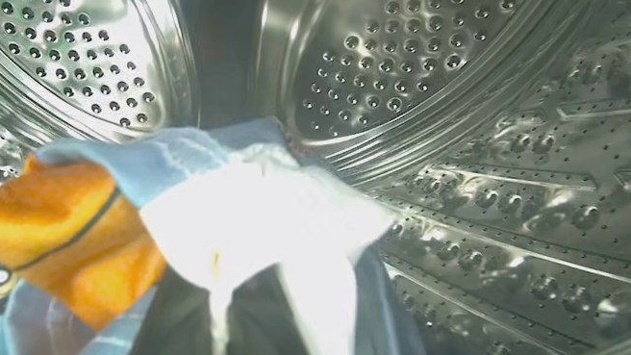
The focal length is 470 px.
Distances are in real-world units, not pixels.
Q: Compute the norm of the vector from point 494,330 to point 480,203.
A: around 7.3 cm
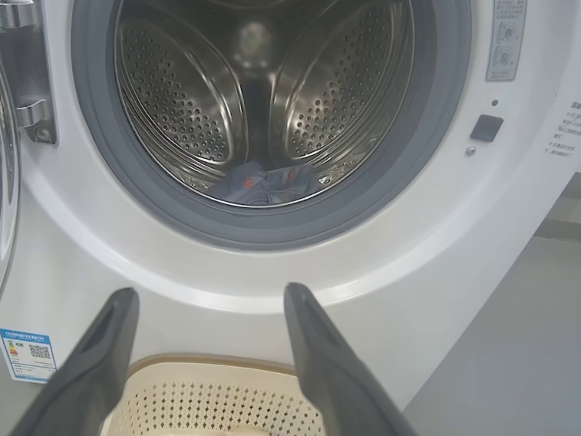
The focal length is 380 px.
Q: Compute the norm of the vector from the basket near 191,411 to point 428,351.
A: around 32.2 cm
